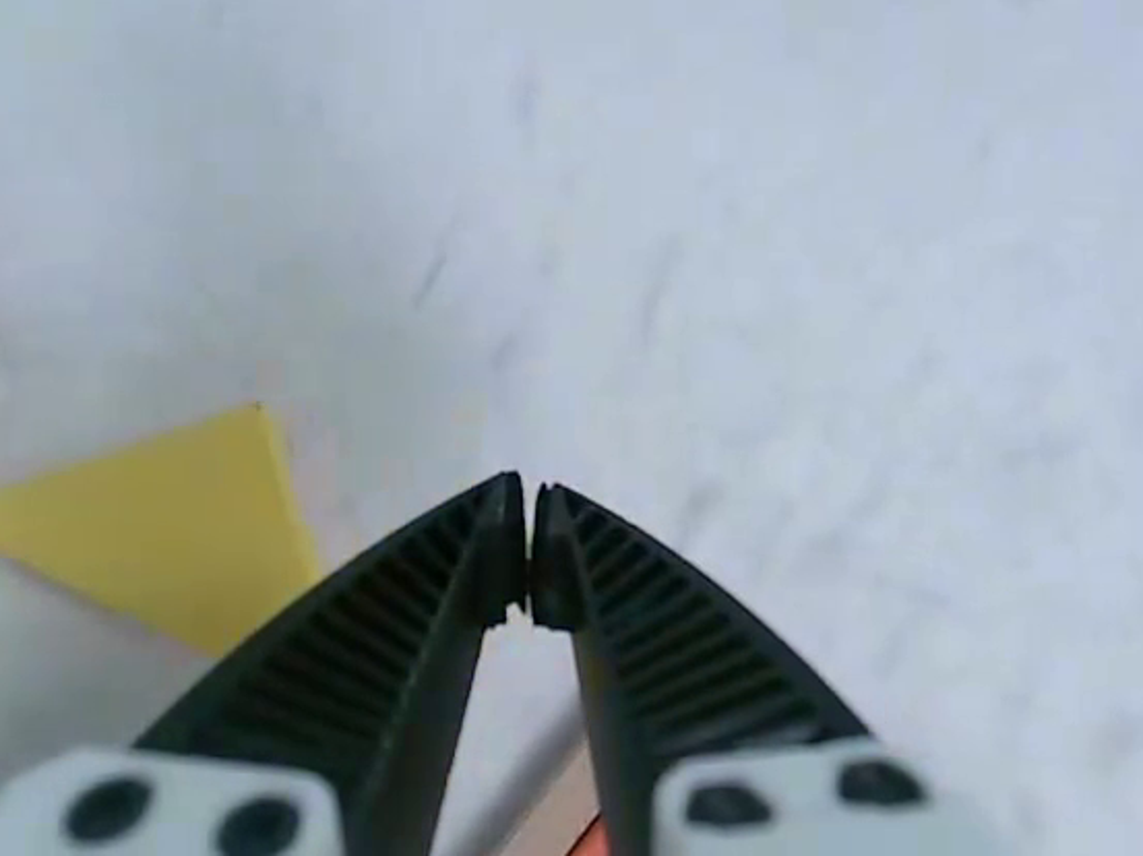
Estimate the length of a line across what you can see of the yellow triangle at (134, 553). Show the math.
Physical size ≈ 3.8 cm
Edges: (103, 459), (160, 629)
Apparent size = sqrt((160 - 103)^2 + (629 - 459)^2) = 179 px
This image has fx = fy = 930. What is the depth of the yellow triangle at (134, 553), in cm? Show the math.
Depth = focal length * physical size / apparent size = 930 * 3.8 / 179 = 19.7 cm
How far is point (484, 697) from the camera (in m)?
0.192
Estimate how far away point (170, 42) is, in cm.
22.9
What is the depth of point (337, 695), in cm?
8.9
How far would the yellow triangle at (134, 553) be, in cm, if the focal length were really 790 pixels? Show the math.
Depth = focal length * physical size / apparent size = 790 * 3.8 / 179 = 16.8 cm
